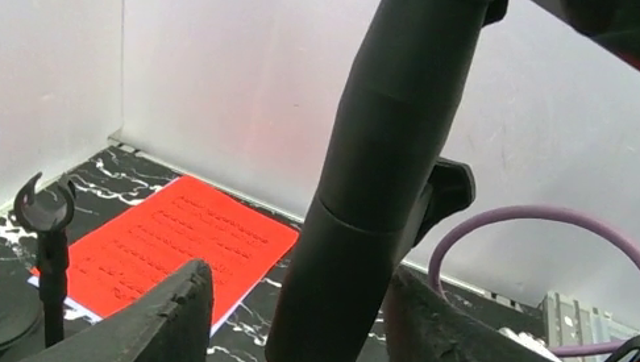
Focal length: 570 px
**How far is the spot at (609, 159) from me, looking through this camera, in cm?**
74.0 cm, roughly.

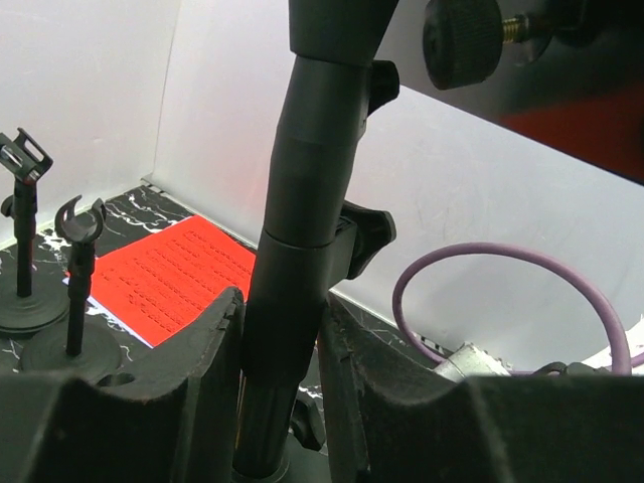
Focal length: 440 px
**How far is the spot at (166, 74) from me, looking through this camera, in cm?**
80.4 cm, roughly.

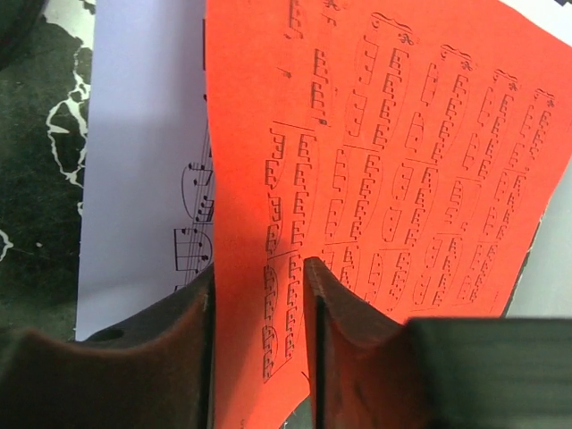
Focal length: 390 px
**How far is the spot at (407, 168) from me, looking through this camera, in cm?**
19.3 cm, roughly.

